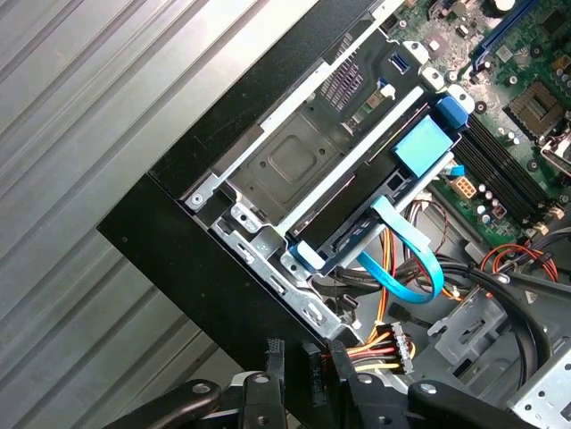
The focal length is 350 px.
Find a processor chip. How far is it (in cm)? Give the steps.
Location: (536, 109)
Endpoints: (521, 94), (551, 128)
Apparent size = sqrt((551 - 521)^2 + (128 - 94)^2) = 45 px
True size ≈ 4.2 cm
Depth = focal length * true size / apparent size = 350 * 4.2 / 45 = 32.7 cm
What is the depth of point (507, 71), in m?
0.327
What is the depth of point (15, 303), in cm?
33.3
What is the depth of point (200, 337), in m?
0.342
